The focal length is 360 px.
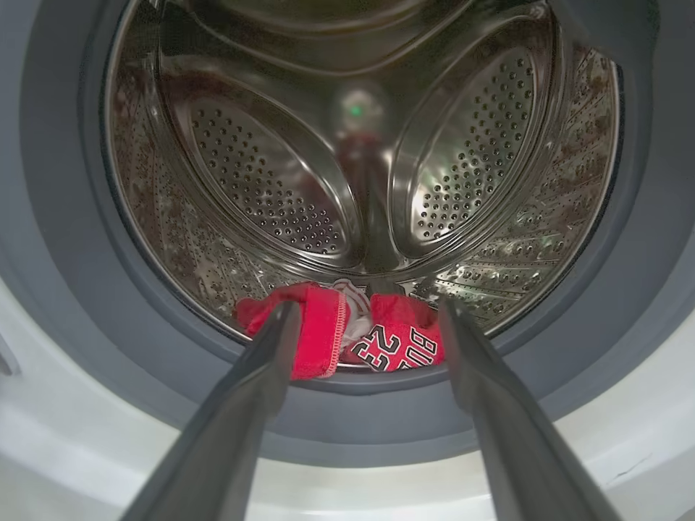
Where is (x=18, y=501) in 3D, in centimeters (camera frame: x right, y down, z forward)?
(-23.6, 17.2, 24.2)

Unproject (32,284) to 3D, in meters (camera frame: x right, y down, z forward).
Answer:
(-0.149, 0.012, 0.171)

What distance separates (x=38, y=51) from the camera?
15.3cm

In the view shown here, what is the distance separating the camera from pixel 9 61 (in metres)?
0.138

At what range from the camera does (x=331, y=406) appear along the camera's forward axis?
25.2 cm

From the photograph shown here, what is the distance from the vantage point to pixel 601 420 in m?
0.216

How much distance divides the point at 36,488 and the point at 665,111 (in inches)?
16.10

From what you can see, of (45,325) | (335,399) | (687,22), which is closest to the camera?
(687,22)

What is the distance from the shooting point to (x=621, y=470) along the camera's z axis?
21.8 cm

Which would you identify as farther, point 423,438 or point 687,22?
point 423,438

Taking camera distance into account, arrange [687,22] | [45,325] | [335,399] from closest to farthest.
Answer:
[687,22] → [45,325] → [335,399]

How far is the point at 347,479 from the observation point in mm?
266

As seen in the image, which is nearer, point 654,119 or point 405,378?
point 654,119

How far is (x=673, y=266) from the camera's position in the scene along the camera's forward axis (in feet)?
0.503

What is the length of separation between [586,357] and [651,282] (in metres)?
0.056

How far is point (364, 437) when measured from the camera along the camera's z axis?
0.768 ft

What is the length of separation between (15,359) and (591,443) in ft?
1.146

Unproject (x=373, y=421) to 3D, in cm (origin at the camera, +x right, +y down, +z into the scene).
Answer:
(1.8, 11.3, 23.9)

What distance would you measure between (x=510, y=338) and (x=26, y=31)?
0.952 feet

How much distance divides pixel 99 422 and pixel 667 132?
0.333 m

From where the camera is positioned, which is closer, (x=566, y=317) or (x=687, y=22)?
(x=687, y=22)

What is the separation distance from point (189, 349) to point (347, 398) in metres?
0.120

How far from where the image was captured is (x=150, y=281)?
0.870 ft
